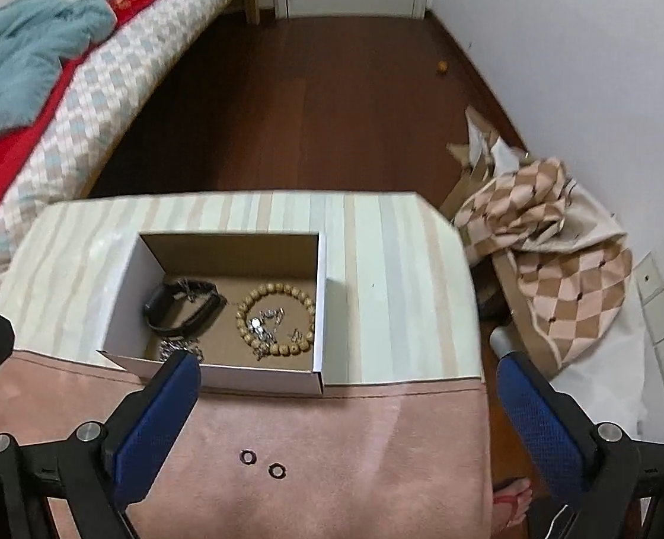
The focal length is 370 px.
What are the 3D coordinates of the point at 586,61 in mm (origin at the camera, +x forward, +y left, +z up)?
(616, -615, 499)

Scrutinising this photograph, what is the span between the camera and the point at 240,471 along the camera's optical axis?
10.09 inches

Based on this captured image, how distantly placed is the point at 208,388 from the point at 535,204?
0.628m

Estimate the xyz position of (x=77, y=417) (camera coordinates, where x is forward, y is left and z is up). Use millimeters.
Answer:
(269, 246, -146)

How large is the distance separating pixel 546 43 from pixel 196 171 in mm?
1138

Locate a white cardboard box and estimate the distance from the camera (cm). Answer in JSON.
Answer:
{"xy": [225, 377], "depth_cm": 25.6}

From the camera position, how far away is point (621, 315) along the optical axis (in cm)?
55.3

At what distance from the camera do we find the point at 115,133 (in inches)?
22.45

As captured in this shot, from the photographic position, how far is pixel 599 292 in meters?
0.542

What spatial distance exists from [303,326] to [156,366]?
0.439ft

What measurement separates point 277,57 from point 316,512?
68.56 inches

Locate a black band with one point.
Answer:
(184, 307)

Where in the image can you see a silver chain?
(178, 350)

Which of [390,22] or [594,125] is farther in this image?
[390,22]

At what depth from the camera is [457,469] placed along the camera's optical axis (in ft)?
0.831

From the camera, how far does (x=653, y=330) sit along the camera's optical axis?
0.500 metres

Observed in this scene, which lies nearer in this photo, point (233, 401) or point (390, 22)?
point (233, 401)

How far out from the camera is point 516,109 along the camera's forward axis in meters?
1.040

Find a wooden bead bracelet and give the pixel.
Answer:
(279,315)

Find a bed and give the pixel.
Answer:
(12, 96)

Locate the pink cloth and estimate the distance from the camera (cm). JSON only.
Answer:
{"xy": [291, 499], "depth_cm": 24.5}

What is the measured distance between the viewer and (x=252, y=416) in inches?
11.10

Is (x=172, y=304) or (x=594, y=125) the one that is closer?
(x=172, y=304)
